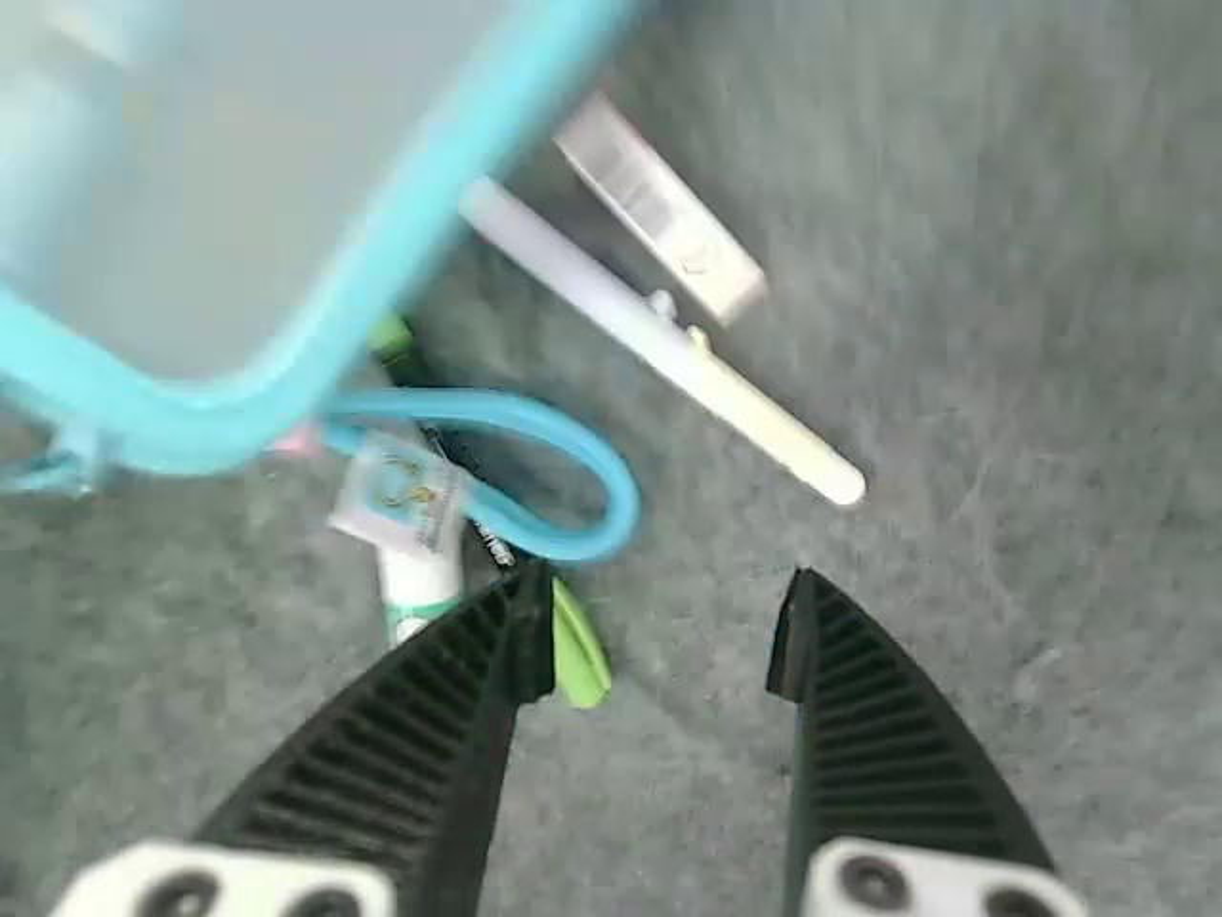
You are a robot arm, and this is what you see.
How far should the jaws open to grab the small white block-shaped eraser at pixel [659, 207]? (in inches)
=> About 0.7 inches across.
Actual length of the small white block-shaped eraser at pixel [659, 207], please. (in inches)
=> Estimated 2.6 inches.
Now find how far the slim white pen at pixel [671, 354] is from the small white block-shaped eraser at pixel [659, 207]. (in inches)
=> Looks like 1.5 inches.
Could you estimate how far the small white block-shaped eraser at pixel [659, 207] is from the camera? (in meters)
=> Depth: 0.224 meters.
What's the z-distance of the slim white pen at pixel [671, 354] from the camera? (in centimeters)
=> 23.0 centimeters or so.
